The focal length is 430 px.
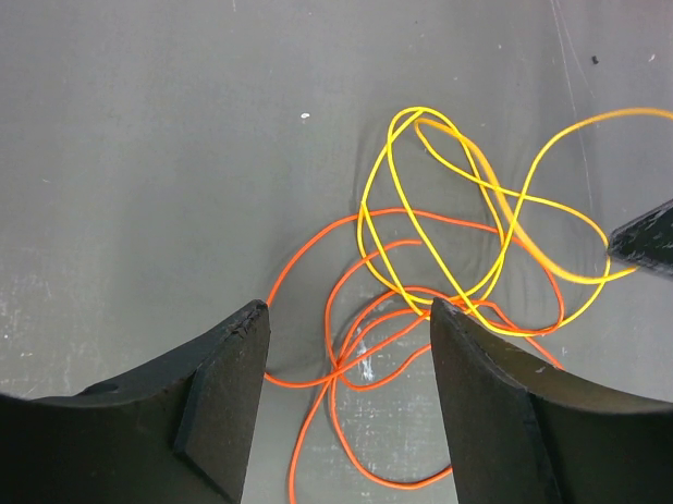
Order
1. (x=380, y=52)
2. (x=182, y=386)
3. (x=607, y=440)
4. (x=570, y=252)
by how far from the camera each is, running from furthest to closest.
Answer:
1. (x=570, y=252)
2. (x=380, y=52)
3. (x=182, y=386)
4. (x=607, y=440)

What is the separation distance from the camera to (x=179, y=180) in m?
0.182

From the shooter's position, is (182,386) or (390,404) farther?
(390,404)

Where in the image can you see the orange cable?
(339, 375)

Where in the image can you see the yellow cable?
[503,200]

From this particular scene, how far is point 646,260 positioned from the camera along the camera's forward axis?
0.163 meters

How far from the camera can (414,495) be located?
0.199 meters

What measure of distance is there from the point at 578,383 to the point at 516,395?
0.014 meters

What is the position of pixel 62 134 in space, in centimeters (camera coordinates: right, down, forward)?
(-11.0, -4.7, 17.1)

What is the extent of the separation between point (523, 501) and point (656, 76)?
0.307 meters

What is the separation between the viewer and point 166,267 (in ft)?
0.583

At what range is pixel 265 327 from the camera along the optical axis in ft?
0.470

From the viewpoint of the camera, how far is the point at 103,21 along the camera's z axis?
0.588ft

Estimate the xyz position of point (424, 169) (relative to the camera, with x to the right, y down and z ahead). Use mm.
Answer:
(45, -42, 215)

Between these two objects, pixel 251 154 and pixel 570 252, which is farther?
pixel 570 252

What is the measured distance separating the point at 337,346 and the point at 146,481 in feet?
0.436

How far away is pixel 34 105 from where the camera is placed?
0.169 meters

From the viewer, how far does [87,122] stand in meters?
0.174

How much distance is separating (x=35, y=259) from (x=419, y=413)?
0.582ft
